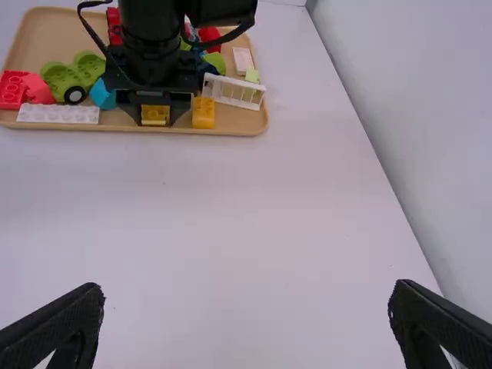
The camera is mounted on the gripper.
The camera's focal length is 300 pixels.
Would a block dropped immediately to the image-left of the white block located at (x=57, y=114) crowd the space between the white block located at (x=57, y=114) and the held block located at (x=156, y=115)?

no

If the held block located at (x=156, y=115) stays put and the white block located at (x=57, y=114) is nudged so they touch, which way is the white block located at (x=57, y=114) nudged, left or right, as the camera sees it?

right

